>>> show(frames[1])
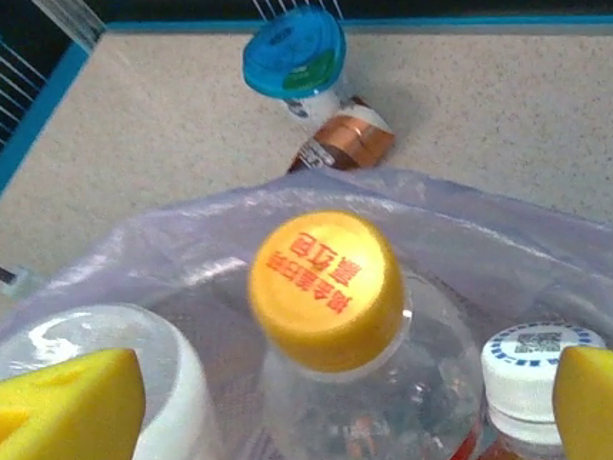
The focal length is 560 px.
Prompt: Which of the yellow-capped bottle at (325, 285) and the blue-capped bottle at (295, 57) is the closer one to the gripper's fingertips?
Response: yellow-capped bottle

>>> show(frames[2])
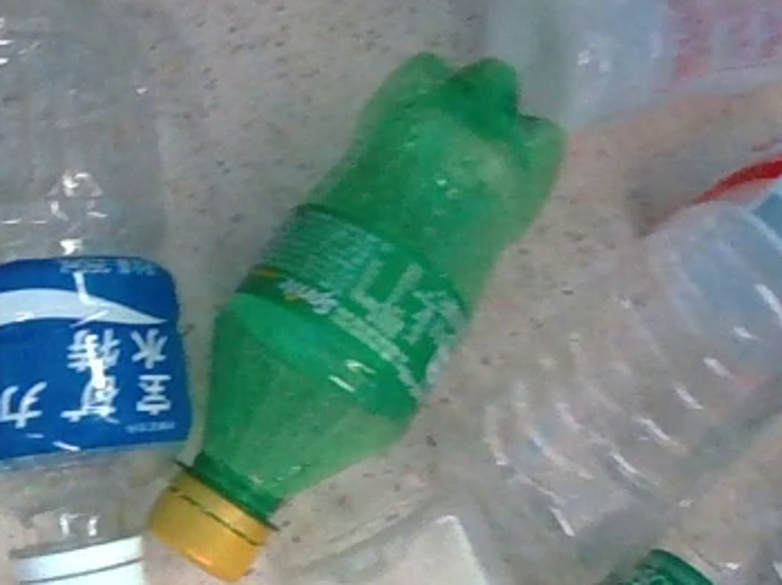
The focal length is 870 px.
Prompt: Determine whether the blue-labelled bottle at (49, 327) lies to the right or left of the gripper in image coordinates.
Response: left

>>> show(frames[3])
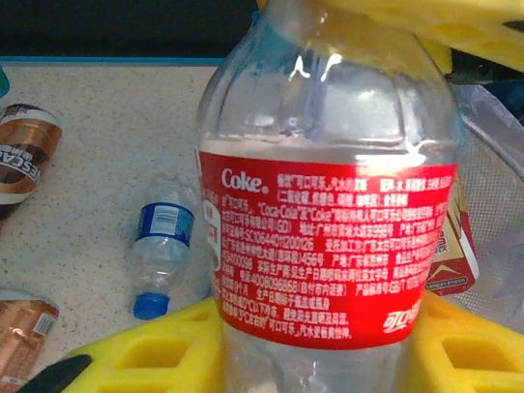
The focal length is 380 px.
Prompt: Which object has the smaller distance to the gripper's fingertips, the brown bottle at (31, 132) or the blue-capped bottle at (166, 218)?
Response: blue-capped bottle

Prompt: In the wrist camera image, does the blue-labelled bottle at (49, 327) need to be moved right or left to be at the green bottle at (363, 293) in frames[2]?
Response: right

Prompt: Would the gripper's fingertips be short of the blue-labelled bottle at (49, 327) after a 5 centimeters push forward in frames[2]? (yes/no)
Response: yes

